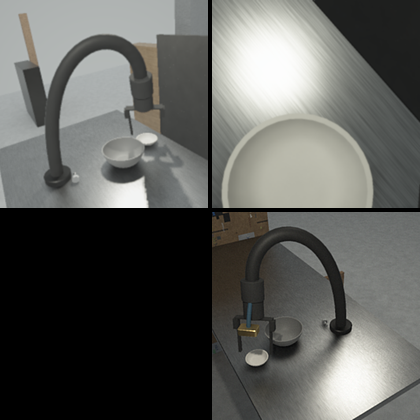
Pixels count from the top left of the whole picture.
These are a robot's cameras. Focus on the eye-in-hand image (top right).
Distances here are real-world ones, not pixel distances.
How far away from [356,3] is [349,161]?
616 millimetres

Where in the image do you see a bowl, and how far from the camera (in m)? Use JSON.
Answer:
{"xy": [297, 167], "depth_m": 0.140}

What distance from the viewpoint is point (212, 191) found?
0.452ft

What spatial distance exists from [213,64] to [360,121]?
0.102 m

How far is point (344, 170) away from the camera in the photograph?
0.138 meters

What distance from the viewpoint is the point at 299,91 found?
0.151 metres

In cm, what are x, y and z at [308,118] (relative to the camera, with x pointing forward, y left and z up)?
(12.9, 0.4, -0.8)

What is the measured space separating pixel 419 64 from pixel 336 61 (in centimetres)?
52.8

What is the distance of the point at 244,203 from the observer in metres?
0.129

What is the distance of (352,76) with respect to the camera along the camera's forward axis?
0.156 meters

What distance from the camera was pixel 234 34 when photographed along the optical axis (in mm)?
154

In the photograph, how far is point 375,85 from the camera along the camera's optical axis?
0.156 metres

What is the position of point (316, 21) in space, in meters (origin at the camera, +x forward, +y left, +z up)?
(0.160, -0.001, 0.056)

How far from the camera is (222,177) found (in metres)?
0.140
